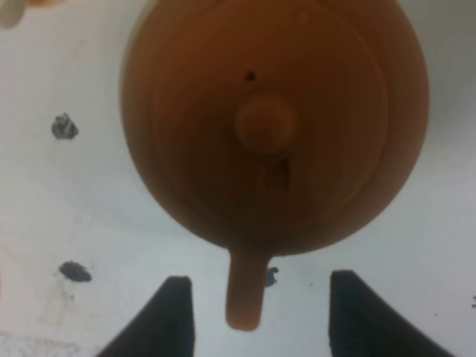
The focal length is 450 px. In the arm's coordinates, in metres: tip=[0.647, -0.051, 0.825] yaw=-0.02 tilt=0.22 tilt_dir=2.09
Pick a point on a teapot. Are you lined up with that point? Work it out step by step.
Teapot: pixel (271, 126)
Where the gripper would land: (250, 279)
Error right in the picture: about 0.004 m
Error up in the picture: about 0.044 m
Picture right, in the arm's axes = (cos(yaw), sin(yaw)) = (cos(-0.02), sin(-0.02)) = (1.000, -0.020)
Picture up, in the arm's axes = (-sin(yaw), cos(yaw)) = (0.020, 1.000)
Move = error right * picture right + error up * picture up = 0.004 * (1.000, -0.020) + 0.044 * (0.020, 1.000) = (0.005, 0.044) m
Target = tip + move = (0.647, -0.051) + (0.005, 0.044) = (0.652, -0.007) m
Length of the move = sqrt(0.005^2 + 0.044^2) = 0.044 m
Lined up (within 0.02 m)? 0.044 >= 0.02, so no
